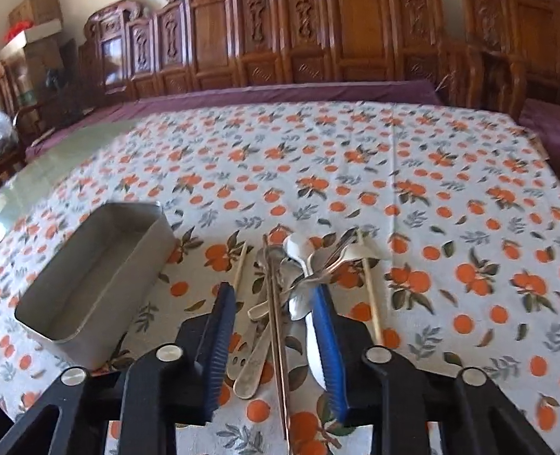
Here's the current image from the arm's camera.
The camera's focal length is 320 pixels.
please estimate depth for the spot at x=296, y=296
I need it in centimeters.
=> around 28.5 cm
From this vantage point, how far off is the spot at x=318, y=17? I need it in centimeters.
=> around 114.3 cm
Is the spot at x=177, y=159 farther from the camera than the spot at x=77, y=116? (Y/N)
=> N
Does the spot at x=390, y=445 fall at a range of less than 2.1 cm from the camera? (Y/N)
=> N
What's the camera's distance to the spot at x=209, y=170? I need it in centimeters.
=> around 52.8 cm
